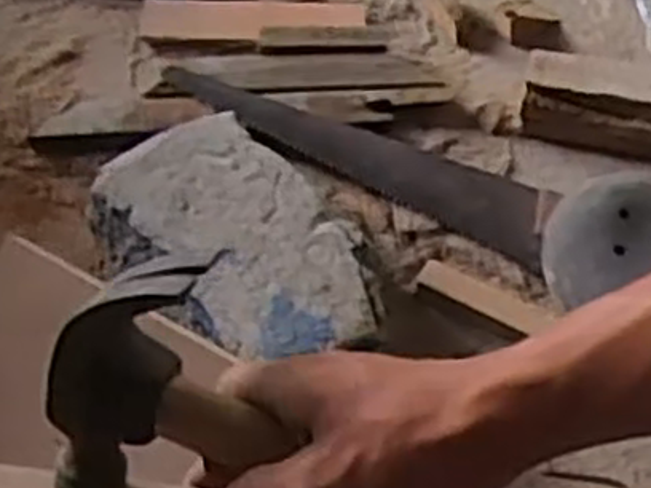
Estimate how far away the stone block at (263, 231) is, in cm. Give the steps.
Edges: (130, 149), (374, 340)
Real size: about 19.8 cm
Apparent size = sqrt((374 - 130)^2 + (340 - 149)^2) = 310 px
Focal length: about 1170 px
Distance = focal length * real size / apparent size = 1170 * 19.8 / 310 = 74.7 cm
